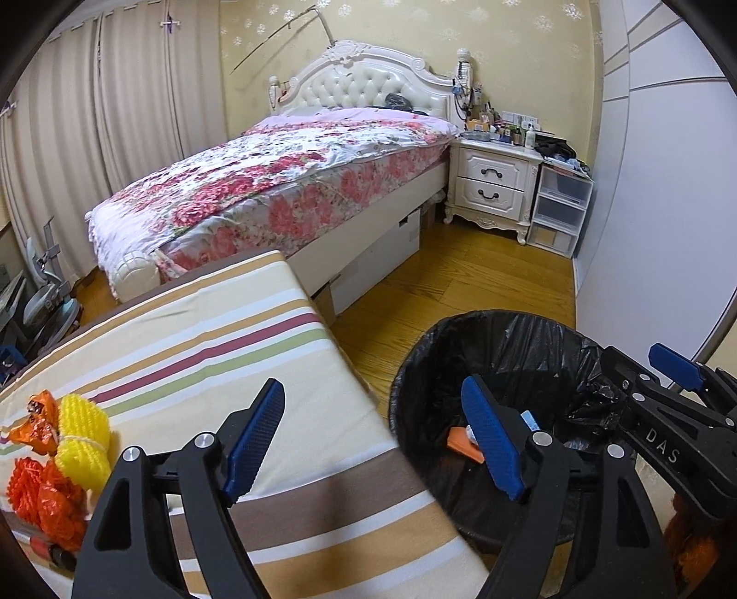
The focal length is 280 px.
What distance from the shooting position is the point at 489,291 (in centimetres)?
119.9

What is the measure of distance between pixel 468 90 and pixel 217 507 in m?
2.059

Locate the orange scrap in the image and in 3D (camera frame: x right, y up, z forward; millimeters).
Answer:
[463, 440], at (106, -152, 293)

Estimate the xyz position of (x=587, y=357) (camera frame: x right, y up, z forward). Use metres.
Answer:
(0.256, -0.057, 0.262)

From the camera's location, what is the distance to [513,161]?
124.1cm

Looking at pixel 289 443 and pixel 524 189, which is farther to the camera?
pixel 524 189

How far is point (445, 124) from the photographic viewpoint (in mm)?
1249

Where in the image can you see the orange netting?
(42, 502)

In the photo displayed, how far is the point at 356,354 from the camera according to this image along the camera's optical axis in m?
0.993

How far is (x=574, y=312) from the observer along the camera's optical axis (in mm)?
1067

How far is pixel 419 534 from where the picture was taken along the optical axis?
4.07 inches

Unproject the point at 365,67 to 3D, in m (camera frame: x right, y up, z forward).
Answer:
(-0.052, 1.810, 1.540)

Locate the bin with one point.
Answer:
(415, 383)

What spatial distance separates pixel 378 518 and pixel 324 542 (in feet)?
0.099

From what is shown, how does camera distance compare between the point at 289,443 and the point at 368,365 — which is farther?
the point at 368,365

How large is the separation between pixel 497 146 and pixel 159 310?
1.644 metres

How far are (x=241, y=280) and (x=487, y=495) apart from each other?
12.90 inches

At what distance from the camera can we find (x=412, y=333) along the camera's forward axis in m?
1.048

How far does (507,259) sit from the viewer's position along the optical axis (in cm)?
139.0

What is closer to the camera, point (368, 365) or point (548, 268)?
point (368, 365)

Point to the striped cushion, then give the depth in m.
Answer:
(194, 350), 0.198 m
